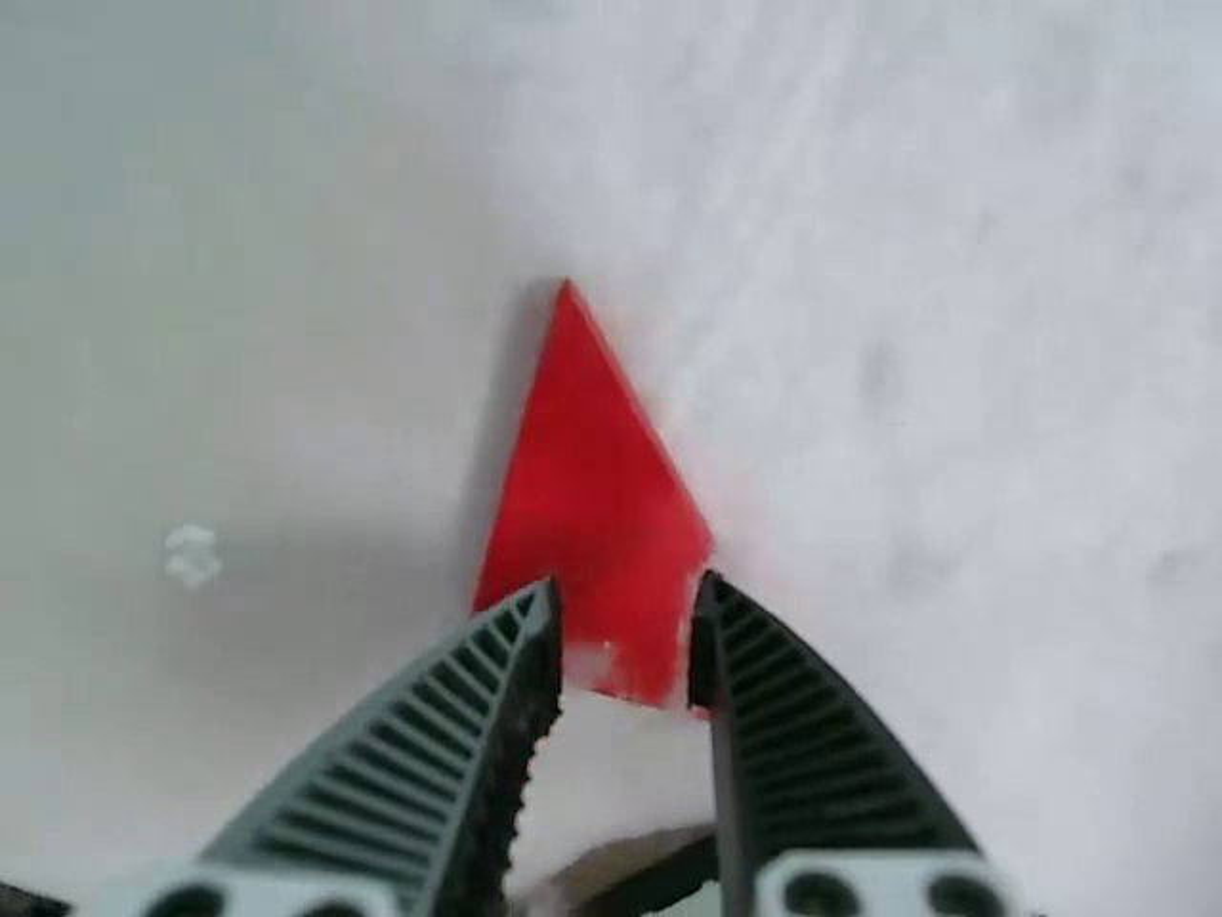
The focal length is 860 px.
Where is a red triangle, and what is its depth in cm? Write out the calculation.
Pixel: (581, 488)
Edges: (506, 469), (703, 516)
Size in pixels = sqrt((703 - 506)^2 + (516 - 469)^2) = 203 px
Real size: about 3.4 cm
Distance from the camera = focal length * real size / size in pixels = 860 * 3.4 / 203 = 14.4 cm
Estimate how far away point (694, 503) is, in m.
0.145
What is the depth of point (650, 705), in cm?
16.0
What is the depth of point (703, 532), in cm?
14.5
